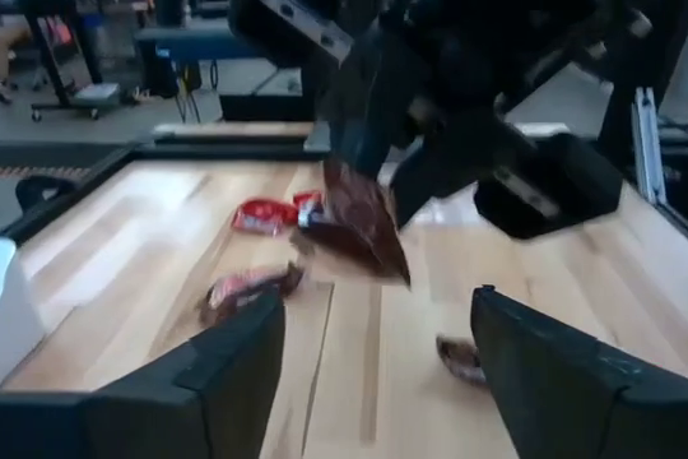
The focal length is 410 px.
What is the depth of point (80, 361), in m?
0.315
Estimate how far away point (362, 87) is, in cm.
15.5
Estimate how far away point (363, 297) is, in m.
0.368
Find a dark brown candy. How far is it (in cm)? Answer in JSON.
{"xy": [238, 287], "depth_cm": 34.3}
